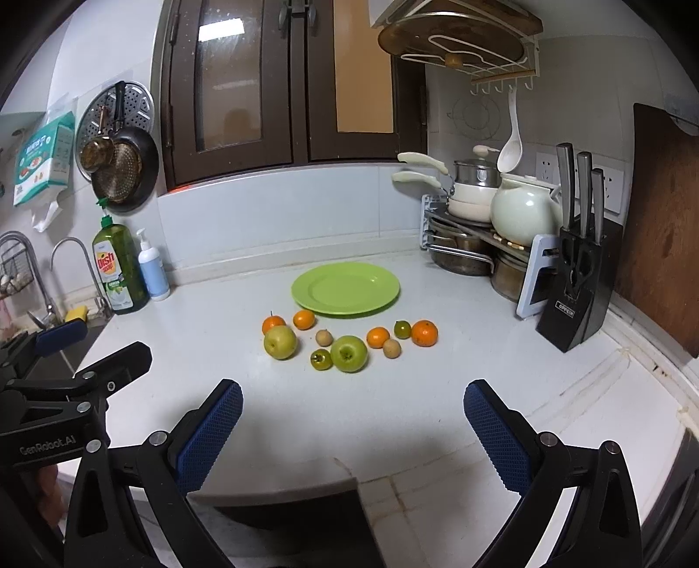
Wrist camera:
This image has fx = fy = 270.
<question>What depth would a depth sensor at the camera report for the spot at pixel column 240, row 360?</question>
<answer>384 mm, roughly.</answer>
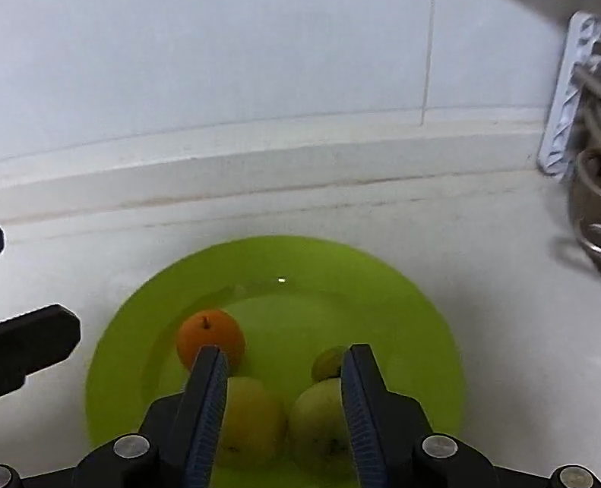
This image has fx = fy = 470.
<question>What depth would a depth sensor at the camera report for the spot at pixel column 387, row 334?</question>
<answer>285 mm, roughly.</answer>
